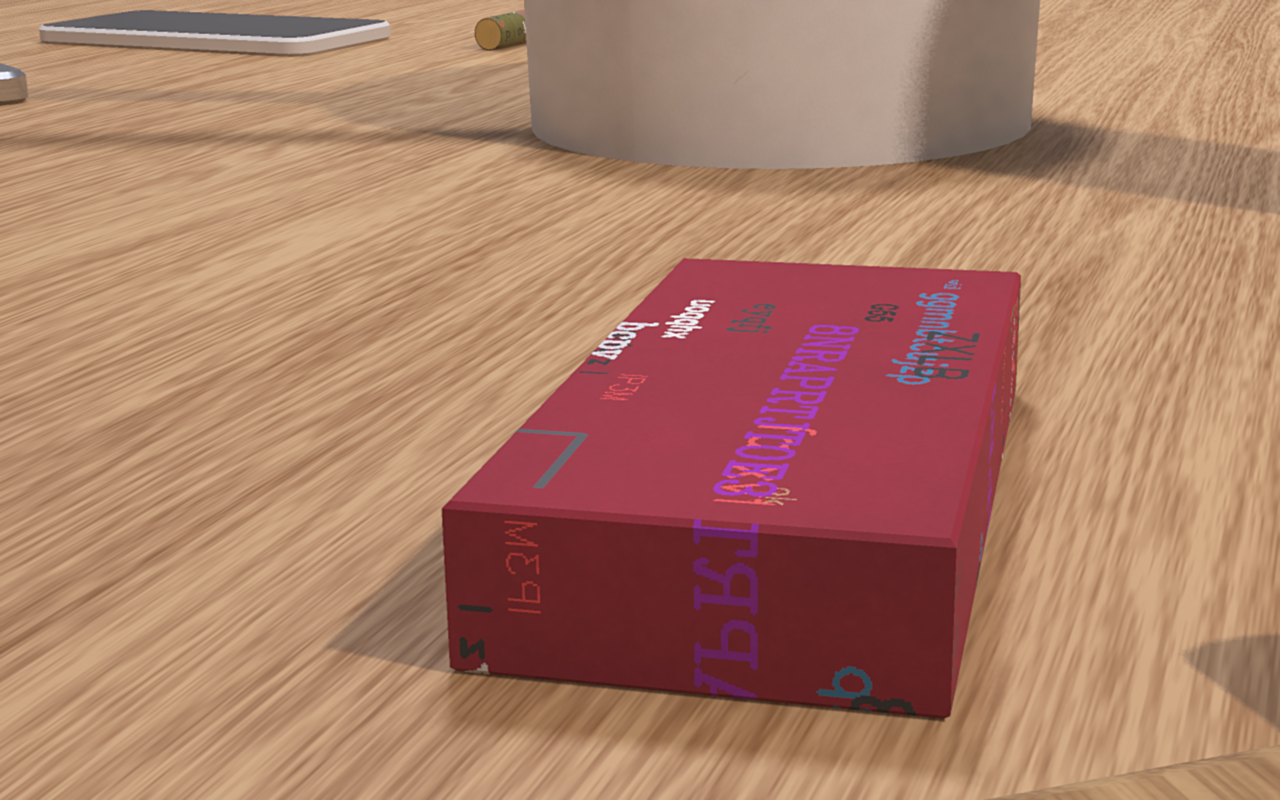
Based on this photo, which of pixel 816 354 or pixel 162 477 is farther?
pixel 162 477

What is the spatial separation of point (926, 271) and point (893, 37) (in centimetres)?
22.3

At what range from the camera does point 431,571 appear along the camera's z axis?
26.5cm

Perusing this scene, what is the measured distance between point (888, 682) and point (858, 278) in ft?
0.400

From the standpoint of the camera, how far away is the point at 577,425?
0.834ft

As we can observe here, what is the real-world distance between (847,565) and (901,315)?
0.096 metres

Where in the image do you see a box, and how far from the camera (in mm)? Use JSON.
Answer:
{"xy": [751, 492], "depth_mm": 228}

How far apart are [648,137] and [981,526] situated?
317mm

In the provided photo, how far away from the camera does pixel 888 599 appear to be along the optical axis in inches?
8.52

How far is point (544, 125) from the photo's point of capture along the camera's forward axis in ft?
1.954

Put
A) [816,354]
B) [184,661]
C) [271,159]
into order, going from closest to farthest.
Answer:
[184,661] < [816,354] < [271,159]

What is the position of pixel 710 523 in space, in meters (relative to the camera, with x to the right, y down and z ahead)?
(0.008, 0.014, 0.220)

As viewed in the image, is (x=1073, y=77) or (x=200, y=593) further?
(x=1073, y=77)

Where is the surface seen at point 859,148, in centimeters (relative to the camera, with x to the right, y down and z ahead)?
(6.4, -7.3, 54.7)

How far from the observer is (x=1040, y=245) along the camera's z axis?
0.449 m

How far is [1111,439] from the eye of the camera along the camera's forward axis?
314 mm

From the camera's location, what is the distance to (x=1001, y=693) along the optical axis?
0.742 ft

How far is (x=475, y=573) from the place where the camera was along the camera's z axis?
0.229 metres
